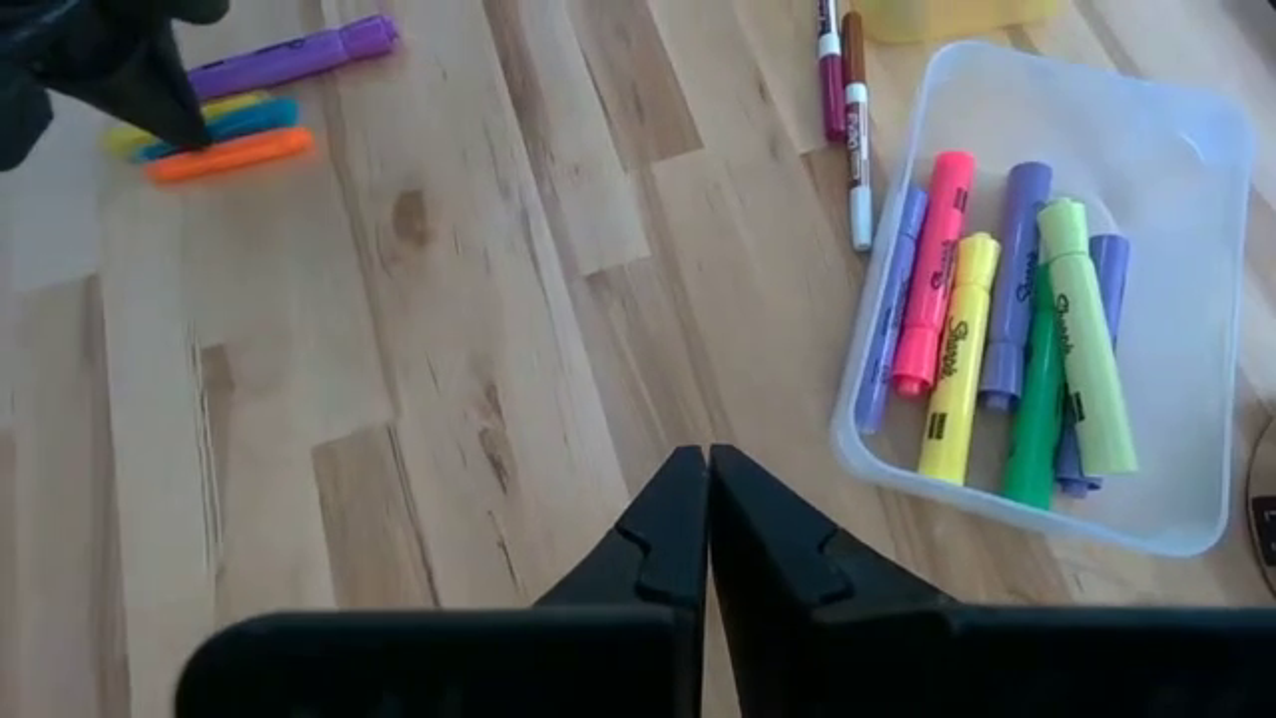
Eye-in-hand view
Query: What is the maximum extent of the light green marker seen at x=1097, y=397? Roughly is fine. Write numbers in words.
Result: one hundred eighteen millimetres
